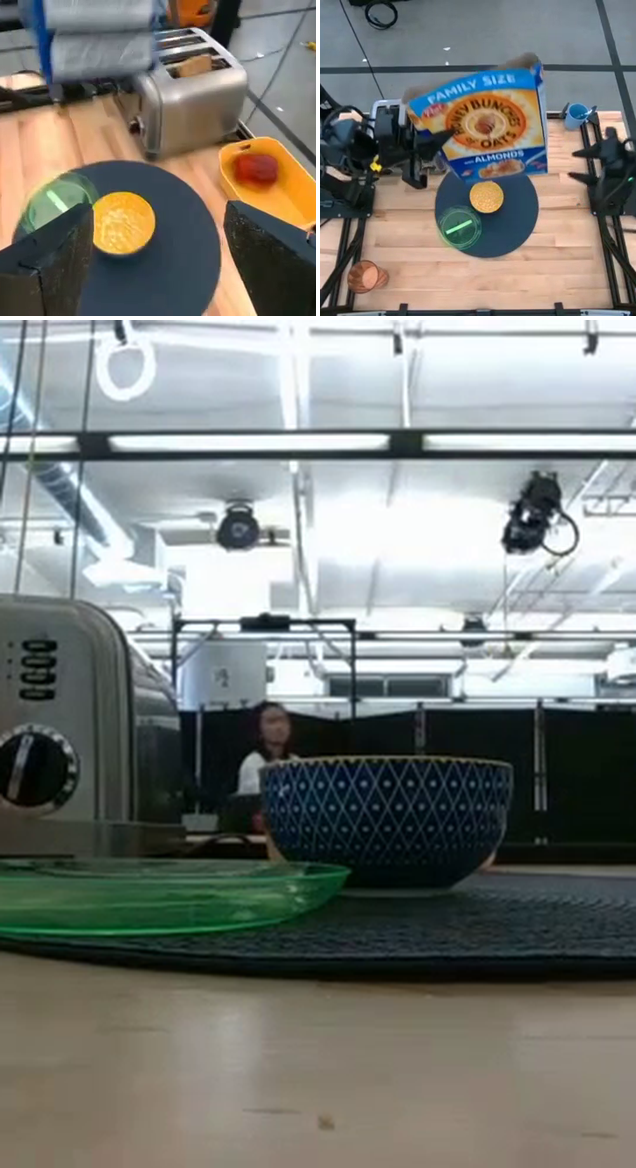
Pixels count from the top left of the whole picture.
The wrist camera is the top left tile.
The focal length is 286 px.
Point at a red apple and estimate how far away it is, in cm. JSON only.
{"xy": [255, 168], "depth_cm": 57.5}
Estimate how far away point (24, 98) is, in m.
0.765
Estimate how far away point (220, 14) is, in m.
1.575
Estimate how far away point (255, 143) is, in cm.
60.5
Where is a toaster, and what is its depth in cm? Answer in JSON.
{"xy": [195, 96], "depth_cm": 56.8}
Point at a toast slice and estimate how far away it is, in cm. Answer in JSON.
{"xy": [195, 64], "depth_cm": 58.5}
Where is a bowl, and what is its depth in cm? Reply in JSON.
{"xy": [123, 222], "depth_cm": 50.5}
